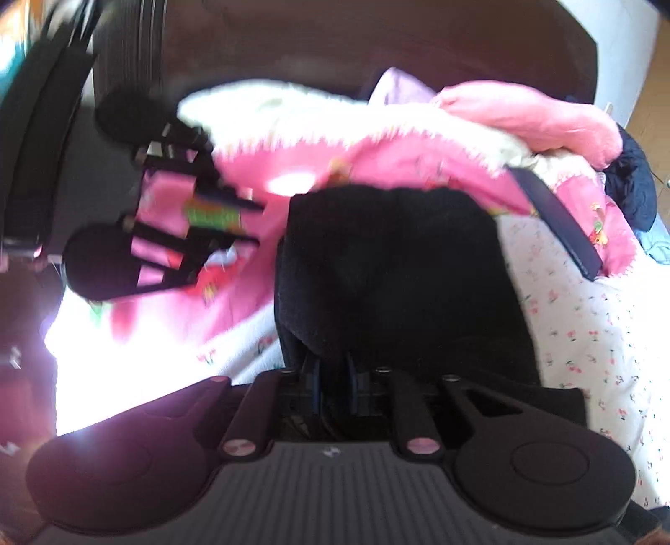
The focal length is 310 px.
**I need the actual distance from the spot at (351, 78) to the spot at (335, 148), not the on-screen one. I need it in m. Number only.**
0.328

**What's the range from the camera to the spot at (285, 107) in m? Number only.**
0.370

**Where along the depth axis is the spot at (259, 25), counting from the camera in m? Number only.**
0.379

**Hey, which is nearer the camera, the spot at (351, 78) or the spot at (335, 148)?**
spot at (335, 148)

**does the spot at (295, 68) exceed 0.8m in distance from the camera**
no

